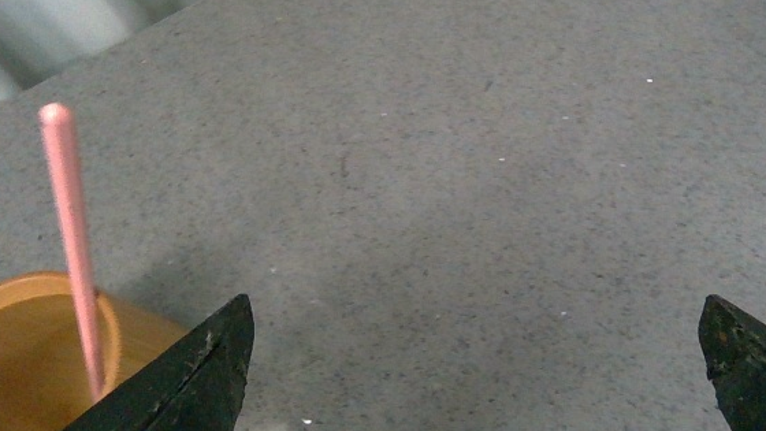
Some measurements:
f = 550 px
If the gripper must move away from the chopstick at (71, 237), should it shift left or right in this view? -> right
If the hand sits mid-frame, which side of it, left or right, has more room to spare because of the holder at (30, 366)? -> right
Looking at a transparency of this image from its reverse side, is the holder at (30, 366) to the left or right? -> right
